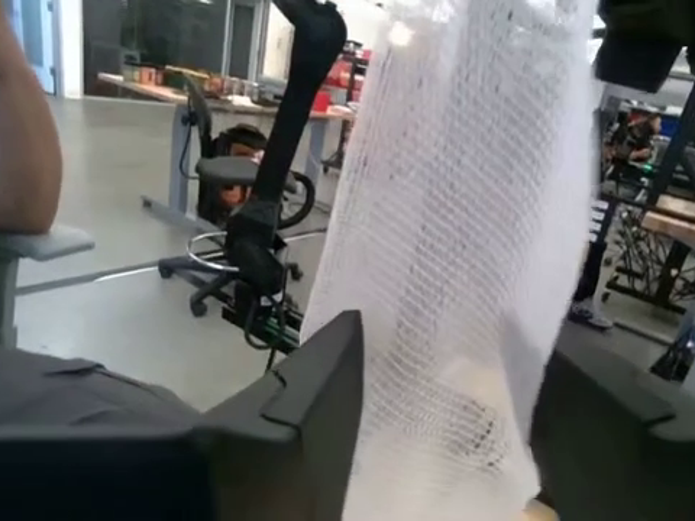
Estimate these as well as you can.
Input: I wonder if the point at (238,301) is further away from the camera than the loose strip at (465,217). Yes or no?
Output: yes
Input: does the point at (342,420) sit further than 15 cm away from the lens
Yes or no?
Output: no
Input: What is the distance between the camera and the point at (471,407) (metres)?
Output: The depth is 0.108 m.
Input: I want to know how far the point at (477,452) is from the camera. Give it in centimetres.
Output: Depth: 10.9 cm.
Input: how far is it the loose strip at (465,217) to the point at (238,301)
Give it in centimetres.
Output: Approximately 56.5 cm.
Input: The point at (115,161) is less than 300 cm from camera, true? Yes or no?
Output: no
